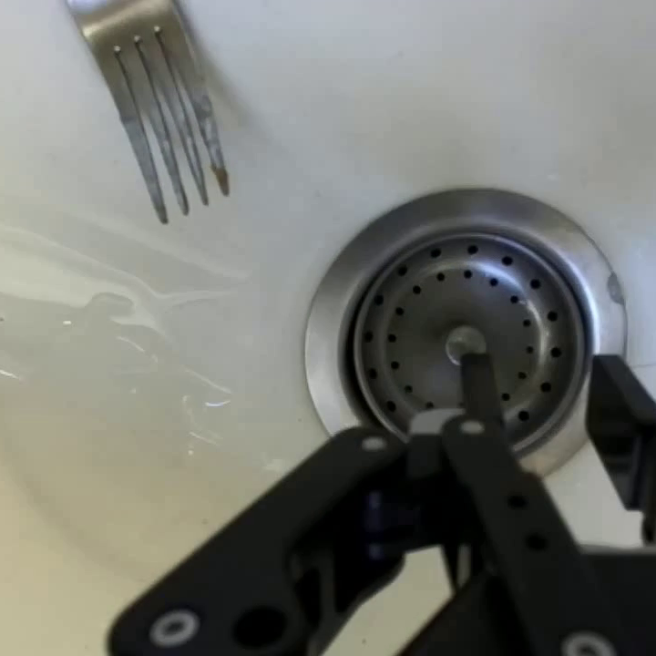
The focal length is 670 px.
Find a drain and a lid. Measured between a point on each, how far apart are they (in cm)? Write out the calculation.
Drain: pixel (331, 333), depth ≈ 22.3 cm
Lid: pixel (454, 297), depth ≈ 22.5 cm
Difference across the image ≈ 4.3 cm
Depth difference = 22.5 - 22.3 = 0.2 cm
Straight-line distance = √(difference across the image² + depth difference²) = √(4.3² + 0.2²) = 4.3 cm
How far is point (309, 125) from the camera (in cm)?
20.1
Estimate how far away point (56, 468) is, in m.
0.227
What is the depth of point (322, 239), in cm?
21.3
